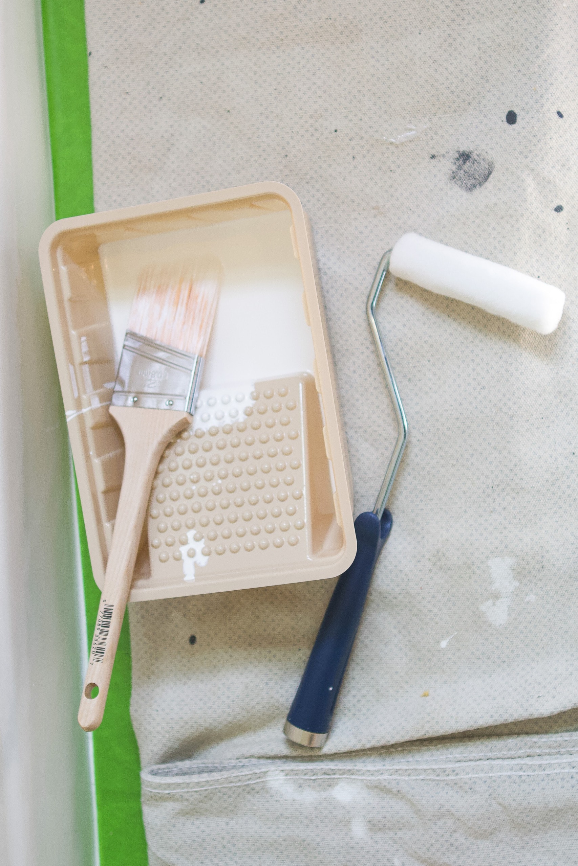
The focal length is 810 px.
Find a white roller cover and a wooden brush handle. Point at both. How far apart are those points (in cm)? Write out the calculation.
White roller cover: at (477, 282), depth ≈ 47.0 cm
Wooden brush handle: at (125, 541), depth ≈ 43.7 cm
Offset in the image plane ≈ 24.7 cm
Depth offset = 47.0 − 43.7 = 3.3 cm
Total distance = √(offset in the image plane² + depth offset²) = √(24.7² + 3.3²) = 24.9 cm
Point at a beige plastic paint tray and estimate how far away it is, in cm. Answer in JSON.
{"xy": [244, 404], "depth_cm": 45.9}
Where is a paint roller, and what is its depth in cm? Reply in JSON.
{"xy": [377, 523], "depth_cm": 47.4}
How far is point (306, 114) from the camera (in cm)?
50.1
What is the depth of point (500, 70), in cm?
49.0
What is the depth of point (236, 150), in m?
0.51
